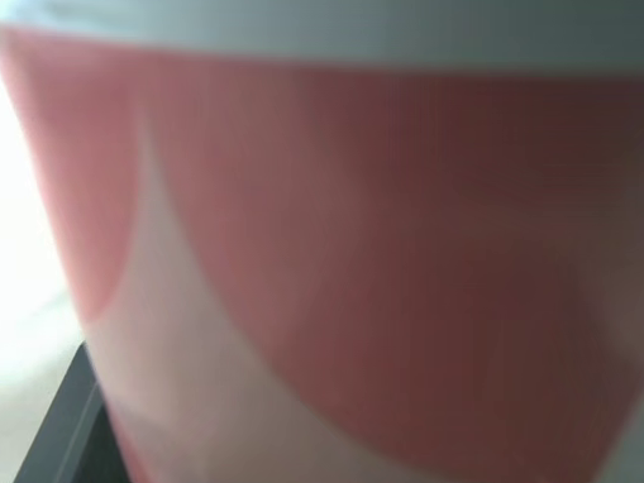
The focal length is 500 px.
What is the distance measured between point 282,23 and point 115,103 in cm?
2.6

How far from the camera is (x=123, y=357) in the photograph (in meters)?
0.065

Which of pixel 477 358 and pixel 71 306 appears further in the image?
pixel 71 306

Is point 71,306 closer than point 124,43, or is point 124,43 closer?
point 124,43

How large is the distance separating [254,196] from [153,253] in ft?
0.050

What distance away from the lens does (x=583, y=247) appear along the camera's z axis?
6.1 centimetres

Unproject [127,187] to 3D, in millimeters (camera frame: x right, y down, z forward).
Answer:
(-25, -7, 63)

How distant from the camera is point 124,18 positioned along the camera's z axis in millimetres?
69

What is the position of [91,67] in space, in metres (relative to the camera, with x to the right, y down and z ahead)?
(-0.035, -0.026, 0.072)

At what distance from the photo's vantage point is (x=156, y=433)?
0.064 metres

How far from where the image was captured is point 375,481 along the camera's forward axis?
0.195 ft

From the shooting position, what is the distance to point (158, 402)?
6.3cm

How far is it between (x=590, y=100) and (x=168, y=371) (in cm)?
6.1

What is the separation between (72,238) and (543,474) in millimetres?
70

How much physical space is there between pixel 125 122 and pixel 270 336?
3.4 cm

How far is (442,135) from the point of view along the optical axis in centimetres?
5.6

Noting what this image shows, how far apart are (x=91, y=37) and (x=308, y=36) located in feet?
0.123

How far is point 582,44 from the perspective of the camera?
0.193 feet

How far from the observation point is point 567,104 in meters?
0.059

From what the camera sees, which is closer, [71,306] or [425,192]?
[425,192]

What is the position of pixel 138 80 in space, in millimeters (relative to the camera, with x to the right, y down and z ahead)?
(-25, -22, 65)
